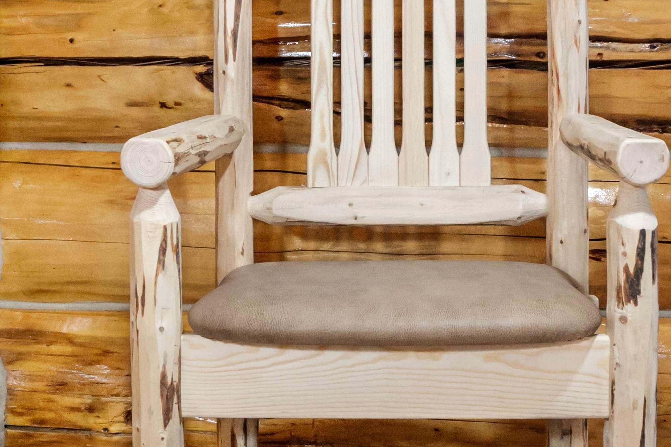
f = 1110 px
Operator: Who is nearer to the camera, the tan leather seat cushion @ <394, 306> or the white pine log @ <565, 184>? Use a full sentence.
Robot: Of the tan leather seat cushion @ <394, 306> and the white pine log @ <565, 184>, the shallower in depth is the tan leather seat cushion.
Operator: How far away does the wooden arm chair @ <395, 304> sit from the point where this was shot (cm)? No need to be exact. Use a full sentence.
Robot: Looking through the camera, the wooden arm chair @ <395, 304> is about 150 centimeters away.
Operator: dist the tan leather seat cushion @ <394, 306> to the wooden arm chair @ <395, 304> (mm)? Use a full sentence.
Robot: distance from the tan leather seat cushion @ <394, 306> to the wooden arm chair @ <395, 304> is roughly 7 millimeters
